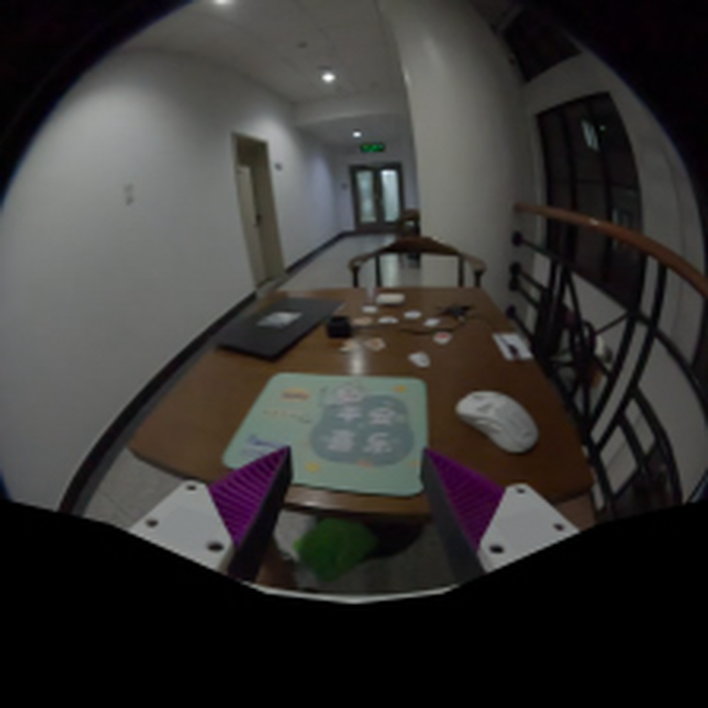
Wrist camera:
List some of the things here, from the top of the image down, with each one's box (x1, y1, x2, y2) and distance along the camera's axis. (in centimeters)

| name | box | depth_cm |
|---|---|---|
| wooden chair | [348, 234, 487, 288] | 138.4 |
| black laptop | [218, 297, 341, 360] | 61.9 |
| small black box | [326, 316, 354, 338] | 58.5 |
| white card | [493, 335, 531, 360] | 48.7 |
| white card | [408, 351, 430, 367] | 50.0 |
| green mouse pad | [221, 373, 427, 496] | 35.2 |
| white computer mouse | [455, 392, 537, 452] | 30.5 |
| green fuzzy object | [294, 518, 376, 582] | 78.6 |

